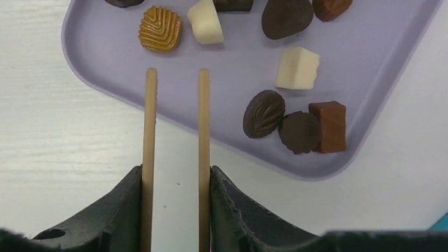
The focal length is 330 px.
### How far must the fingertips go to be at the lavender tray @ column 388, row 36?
0.187 meters

